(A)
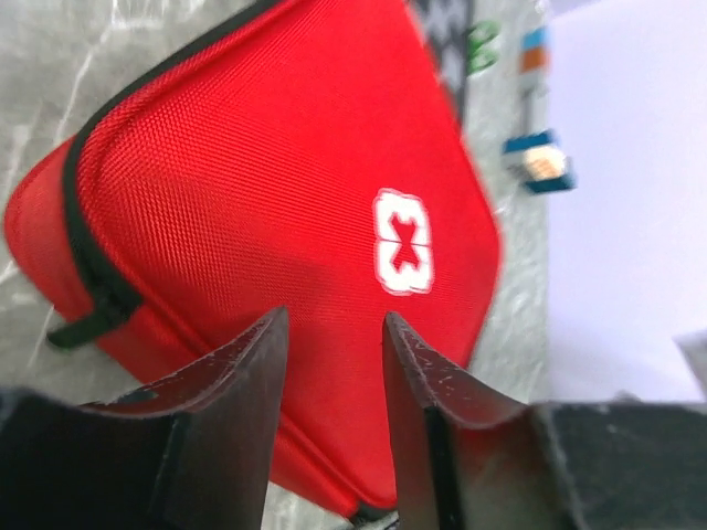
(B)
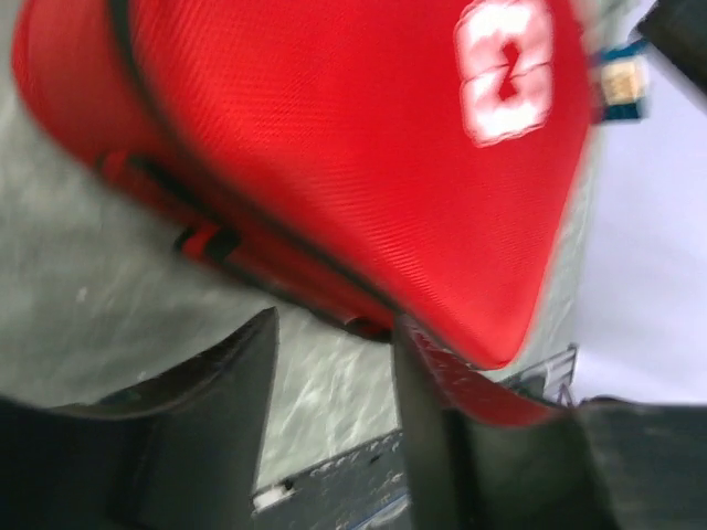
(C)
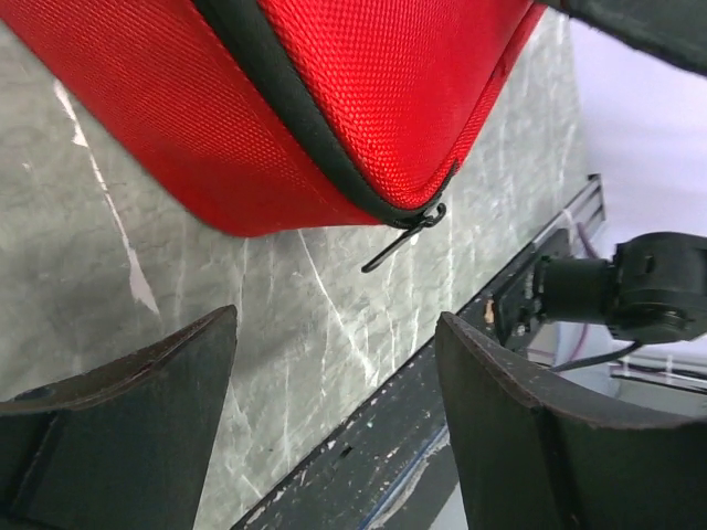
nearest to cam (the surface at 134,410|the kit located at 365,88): the surface at 134,410
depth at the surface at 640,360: 657 millimeters
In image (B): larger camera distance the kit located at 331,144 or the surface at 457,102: the surface at 457,102
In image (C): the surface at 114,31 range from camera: 109 millimeters
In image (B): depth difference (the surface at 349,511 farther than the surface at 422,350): 215 millimeters
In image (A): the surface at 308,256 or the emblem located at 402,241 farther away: the emblem located at 402,241
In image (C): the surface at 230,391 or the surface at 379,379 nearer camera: the surface at 230,391
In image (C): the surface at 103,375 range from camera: 87 millimeters
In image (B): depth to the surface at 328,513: 300 millimeters
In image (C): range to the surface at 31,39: 130 millimeters
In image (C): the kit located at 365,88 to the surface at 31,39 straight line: 107 millimeters
